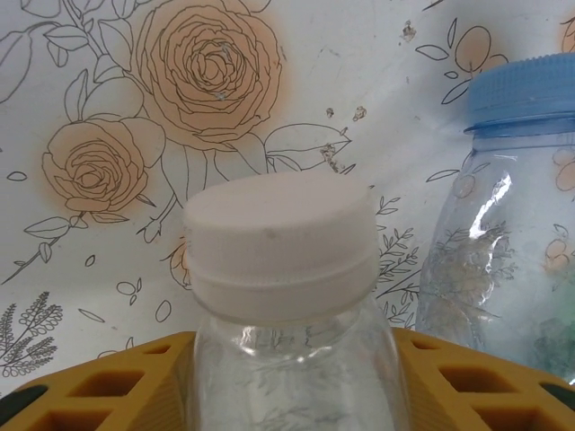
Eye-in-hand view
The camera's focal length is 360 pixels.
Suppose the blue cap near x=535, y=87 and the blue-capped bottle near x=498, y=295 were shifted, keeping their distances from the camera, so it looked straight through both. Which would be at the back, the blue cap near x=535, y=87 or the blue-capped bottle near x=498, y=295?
The blue-capped bottle
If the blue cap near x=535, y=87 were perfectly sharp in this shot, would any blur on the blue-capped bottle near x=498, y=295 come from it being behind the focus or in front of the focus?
Behind the focus
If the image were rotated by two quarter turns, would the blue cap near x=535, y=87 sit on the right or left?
Left
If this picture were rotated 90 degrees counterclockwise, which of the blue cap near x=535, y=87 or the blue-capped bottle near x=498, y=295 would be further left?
The blue cap
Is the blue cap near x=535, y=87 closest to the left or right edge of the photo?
Right
